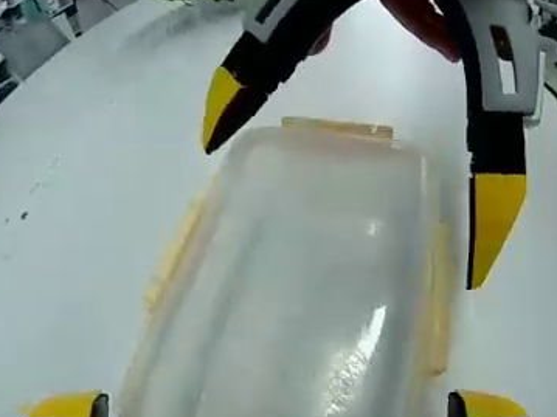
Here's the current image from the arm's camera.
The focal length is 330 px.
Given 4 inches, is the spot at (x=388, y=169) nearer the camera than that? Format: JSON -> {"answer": false}
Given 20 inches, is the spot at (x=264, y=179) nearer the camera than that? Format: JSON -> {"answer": true}
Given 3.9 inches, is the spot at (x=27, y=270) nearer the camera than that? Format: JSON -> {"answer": false}
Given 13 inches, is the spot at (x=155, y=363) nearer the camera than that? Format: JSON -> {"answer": true}
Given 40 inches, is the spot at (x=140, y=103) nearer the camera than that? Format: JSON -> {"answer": true}
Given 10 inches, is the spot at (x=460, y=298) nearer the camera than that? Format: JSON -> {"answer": true}
